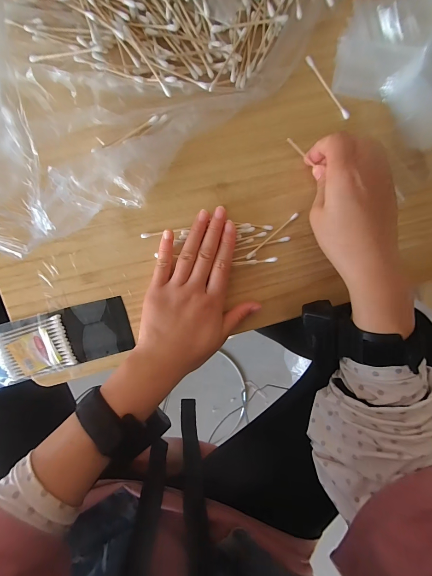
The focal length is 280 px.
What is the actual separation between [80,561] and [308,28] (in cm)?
58.3

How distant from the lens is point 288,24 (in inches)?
10.29

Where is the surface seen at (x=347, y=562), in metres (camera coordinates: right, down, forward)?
(0.119, 0.247, 0.249)

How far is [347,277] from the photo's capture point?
23.5cm

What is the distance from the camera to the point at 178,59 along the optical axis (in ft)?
0.860

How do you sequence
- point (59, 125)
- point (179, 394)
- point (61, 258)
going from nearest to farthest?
point (59, 125), point (61, 258), point (179, 394)

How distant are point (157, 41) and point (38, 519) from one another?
414 millimetres

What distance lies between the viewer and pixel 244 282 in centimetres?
29.9

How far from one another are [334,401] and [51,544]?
0.258 metres

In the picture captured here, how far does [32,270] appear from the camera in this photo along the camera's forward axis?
0.947 ft

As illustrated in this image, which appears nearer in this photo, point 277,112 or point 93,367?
point 277,112

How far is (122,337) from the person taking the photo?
298mm

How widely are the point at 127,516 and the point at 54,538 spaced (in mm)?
128

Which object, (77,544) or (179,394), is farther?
(179,394)

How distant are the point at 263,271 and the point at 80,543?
352 millimetres

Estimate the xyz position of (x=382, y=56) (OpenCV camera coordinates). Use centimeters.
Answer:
(16.0, -22.3, 26.5)

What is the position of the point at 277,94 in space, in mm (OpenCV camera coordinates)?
(60, -191, 272)

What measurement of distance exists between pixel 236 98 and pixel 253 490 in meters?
0.487

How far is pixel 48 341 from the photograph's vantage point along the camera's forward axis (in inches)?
11.54

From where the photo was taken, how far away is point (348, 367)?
25.9 cm

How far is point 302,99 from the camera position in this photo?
0.277 m

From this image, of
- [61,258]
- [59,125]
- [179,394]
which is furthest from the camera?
[179,394]

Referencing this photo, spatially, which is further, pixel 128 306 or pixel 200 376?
pixel 200 376
